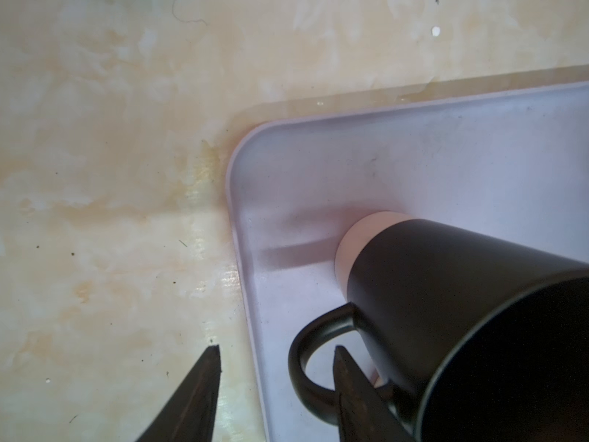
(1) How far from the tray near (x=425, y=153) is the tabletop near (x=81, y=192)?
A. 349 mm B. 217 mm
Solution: B
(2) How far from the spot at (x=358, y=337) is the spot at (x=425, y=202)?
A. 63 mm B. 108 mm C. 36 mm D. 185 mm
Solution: B
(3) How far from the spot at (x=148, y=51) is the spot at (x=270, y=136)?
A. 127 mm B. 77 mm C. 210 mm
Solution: B
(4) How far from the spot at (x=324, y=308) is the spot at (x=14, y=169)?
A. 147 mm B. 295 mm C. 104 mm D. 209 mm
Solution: D
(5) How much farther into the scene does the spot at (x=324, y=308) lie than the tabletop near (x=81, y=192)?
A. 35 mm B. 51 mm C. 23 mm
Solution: B
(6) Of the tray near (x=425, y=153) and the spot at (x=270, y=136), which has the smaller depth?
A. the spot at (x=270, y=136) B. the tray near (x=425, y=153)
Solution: A
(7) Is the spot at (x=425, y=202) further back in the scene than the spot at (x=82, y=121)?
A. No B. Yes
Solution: B
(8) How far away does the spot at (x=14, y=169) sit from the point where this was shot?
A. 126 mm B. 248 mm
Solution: A
